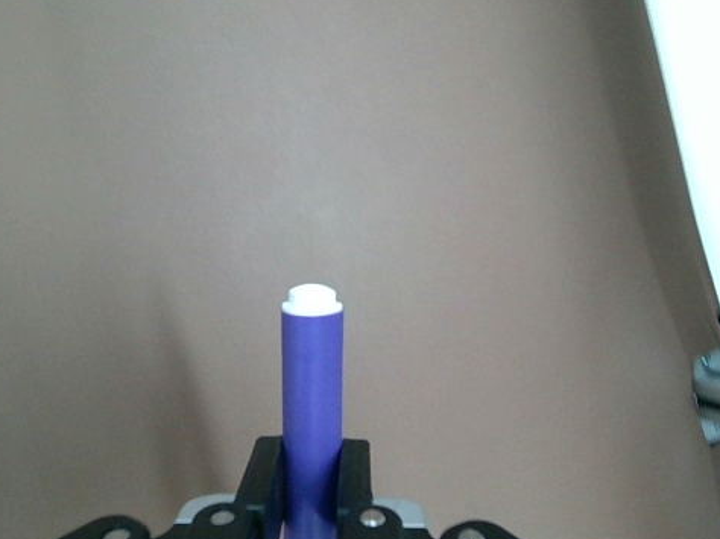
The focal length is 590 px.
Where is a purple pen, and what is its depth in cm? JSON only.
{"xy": [310, 313], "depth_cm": 14.5}
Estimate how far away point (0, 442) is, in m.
0.40
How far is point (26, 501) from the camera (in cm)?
40.2
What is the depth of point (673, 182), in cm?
51.3
